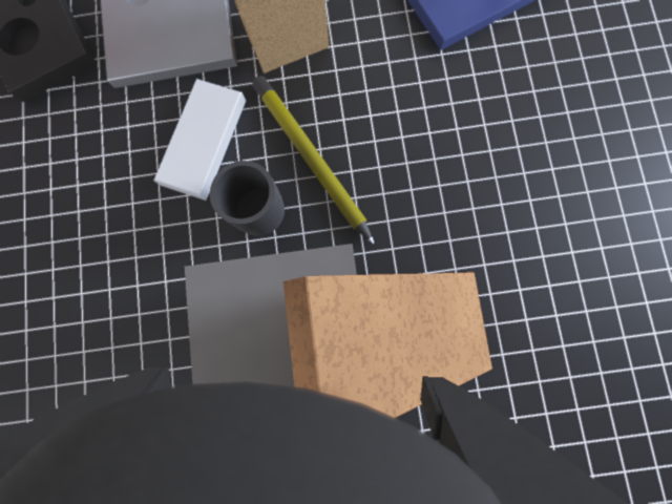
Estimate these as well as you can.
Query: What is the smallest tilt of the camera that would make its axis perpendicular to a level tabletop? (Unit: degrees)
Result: 9
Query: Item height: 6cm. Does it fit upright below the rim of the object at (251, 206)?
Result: no
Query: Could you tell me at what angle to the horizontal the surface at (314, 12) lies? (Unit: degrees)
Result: 90
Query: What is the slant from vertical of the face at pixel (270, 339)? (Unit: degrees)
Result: 90
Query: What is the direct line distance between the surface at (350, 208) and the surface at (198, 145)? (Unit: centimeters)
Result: 10
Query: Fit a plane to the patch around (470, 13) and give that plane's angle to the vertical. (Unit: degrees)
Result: 90
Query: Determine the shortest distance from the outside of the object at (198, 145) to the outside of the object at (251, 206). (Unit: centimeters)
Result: 2
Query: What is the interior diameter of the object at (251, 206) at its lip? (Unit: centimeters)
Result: 3
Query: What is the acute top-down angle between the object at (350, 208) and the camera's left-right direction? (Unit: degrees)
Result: 56
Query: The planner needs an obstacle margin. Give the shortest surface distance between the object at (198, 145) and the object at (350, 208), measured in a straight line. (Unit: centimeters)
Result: 1
